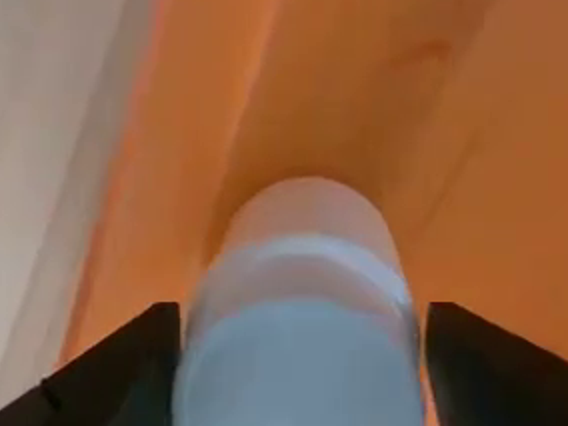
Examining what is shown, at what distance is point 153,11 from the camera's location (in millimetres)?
154

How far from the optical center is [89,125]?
6.37 inches

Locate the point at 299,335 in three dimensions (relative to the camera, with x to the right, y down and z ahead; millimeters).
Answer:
(2, 17, 89)

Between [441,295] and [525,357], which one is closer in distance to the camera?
[525,357]

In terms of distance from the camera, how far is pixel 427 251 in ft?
0.54

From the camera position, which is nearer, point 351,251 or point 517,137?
point 351,251

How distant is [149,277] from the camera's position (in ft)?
0.56

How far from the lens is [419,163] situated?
16.1 cm

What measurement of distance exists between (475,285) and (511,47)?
0.06 m

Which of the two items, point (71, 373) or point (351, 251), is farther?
point (351, 251)

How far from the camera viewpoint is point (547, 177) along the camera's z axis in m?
0.16

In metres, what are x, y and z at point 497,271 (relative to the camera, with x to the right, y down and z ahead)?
(0.053, 0.015, 0.165)

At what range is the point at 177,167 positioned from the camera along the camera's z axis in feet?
0.54

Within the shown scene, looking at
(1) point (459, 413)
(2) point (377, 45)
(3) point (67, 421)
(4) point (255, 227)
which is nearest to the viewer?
(3) point (67, 421)

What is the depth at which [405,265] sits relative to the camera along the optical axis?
0.17 meters

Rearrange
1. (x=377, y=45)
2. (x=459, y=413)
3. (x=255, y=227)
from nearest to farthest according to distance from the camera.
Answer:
(x=459, y=413), (x=255, y=227), (x=377, y=45)

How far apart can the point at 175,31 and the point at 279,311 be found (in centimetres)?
9.2

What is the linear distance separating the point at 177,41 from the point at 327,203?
0.183ft

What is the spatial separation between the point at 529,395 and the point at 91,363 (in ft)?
0.17

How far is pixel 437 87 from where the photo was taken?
6.15 inches

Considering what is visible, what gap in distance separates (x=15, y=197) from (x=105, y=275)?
0.03 m

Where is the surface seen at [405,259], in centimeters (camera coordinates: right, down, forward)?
(3.0, 1.2, 16.6)
